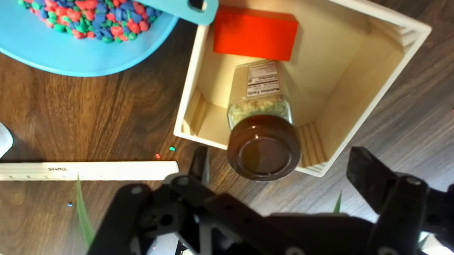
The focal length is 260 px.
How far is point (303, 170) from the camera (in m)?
0.222
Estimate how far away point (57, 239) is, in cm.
43.6
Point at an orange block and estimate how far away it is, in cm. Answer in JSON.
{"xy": [255, 34], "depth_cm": 19.3}
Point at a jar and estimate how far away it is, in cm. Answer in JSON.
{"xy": [261, 90], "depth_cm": 18.0}
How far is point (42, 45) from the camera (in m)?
0.187
